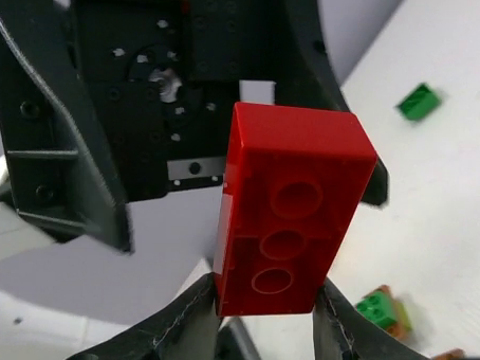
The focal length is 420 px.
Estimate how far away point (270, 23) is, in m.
0.19
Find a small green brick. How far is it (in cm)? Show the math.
Location: (422, 102)
Endpoints: (405, 117), (433, 91)
Apparent size = √((433 − 405)² + (117 − 91)²) = 38 px
True size ≈ 4.7 cm
Depth = focal length × true size / apparent size = 420 × 4.7 / 38 = 51.9 cm
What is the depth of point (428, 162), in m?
0.51
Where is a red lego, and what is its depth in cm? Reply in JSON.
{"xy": [299, 163], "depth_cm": 9.5}
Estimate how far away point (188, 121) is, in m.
0.19
